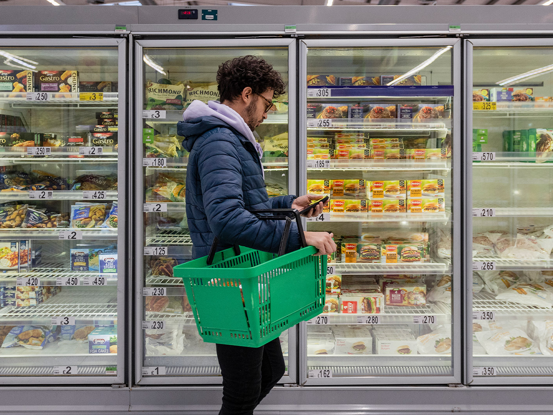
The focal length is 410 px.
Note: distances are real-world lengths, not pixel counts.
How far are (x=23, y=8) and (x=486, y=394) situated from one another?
344cm

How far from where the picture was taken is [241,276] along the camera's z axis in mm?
1193

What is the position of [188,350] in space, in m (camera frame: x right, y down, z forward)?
(-0.56, 0.91, 2.62)

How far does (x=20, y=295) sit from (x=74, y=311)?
0.37 m

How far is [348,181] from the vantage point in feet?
8.60

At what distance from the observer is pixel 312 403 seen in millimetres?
2386

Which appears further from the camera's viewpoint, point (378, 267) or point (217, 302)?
point (378, 267)

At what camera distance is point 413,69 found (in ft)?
8.94

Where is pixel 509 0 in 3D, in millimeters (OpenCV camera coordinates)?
(2198, -1954, 3959)

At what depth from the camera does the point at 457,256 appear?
2.38m

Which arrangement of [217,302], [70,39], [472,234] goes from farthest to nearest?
[472,234], [70,39], [217,302]

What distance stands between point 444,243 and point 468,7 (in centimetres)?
139

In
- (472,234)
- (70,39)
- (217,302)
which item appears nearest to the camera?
(217,302)

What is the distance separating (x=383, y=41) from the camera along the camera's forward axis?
2.34m

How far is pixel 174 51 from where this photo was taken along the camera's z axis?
7.90 feet

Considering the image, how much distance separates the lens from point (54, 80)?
2.45 meters

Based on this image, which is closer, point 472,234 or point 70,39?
point 70,39

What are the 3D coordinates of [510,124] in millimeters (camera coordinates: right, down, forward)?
(1657, -591, 2966)

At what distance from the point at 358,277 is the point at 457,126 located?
1.16 meters

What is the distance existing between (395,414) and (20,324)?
2282mm

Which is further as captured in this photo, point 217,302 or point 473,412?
point 473,412

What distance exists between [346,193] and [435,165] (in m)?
0.55

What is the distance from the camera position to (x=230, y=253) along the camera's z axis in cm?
154
